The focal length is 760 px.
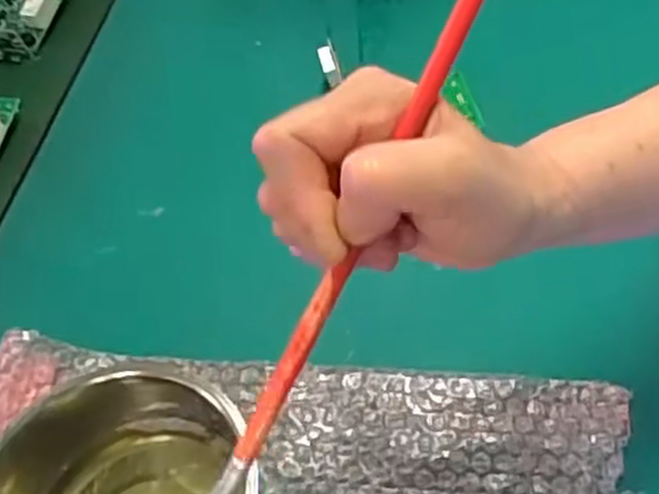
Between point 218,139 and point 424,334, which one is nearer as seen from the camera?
point 424,334

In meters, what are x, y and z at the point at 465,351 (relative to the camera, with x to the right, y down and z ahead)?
(0.076, 0.058, 0.424)

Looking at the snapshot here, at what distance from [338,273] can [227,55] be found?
1.354ft

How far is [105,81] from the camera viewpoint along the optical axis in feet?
1.965

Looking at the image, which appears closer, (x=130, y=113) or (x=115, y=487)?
(x=115, y=487)

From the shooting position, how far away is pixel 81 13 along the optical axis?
63.3cm

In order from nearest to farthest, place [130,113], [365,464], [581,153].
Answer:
[581,153], [365,464], [130,113]

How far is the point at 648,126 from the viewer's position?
28.1 centimetres

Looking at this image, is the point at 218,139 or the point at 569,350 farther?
the point at 218,139

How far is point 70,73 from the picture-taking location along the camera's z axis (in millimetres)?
602

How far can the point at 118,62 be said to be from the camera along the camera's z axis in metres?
0.604

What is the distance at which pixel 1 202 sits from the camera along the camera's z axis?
1.729 feet

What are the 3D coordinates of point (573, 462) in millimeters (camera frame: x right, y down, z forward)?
(122, 108, 379)

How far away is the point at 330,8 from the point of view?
61.5 cm

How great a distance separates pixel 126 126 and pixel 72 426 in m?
0.280

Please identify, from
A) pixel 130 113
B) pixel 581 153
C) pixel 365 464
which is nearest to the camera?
pixel 581 153

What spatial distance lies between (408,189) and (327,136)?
35mm

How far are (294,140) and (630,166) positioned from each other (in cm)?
12.7

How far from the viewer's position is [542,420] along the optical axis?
0.396 meters

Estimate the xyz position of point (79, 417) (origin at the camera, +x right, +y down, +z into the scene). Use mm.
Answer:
(-111, 76, 371)

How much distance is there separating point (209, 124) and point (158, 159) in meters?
0.047

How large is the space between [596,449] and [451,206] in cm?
20.9

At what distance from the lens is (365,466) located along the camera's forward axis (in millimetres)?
399
